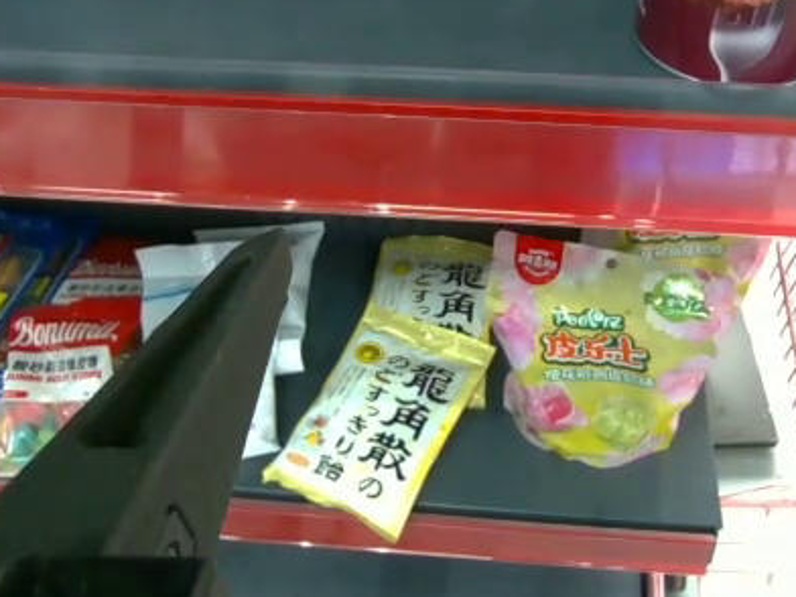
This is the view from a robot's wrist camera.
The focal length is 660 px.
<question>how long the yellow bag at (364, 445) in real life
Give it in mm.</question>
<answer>181 mm</answer>
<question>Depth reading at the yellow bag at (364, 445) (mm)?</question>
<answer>557 mm</answer>
